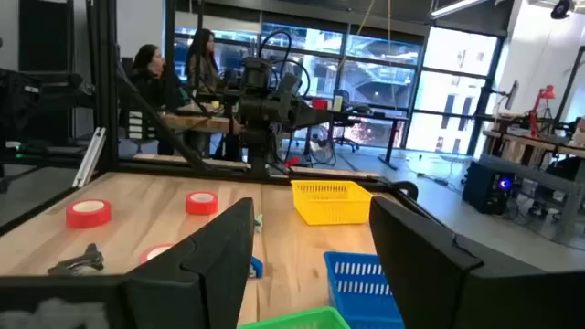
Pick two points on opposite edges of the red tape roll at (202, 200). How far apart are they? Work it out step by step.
Physical size ≈ 5.6 cm
Opposite edges: (186, 203), (217, 203)
Size in the image = 217 - 186 = 31 px
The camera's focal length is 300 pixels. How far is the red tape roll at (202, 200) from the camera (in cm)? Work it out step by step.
Depth = focal length · physical size / size in the image = 300 · 5.6 / 31 = 54.2 cm
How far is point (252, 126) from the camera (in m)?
0.727
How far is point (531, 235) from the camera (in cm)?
267.9
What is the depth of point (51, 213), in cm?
49.5
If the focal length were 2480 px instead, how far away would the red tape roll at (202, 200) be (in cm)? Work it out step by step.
Depth = focal length · physical size / size in the image = 2480 · 5.6 / 31 = 448.0 cm
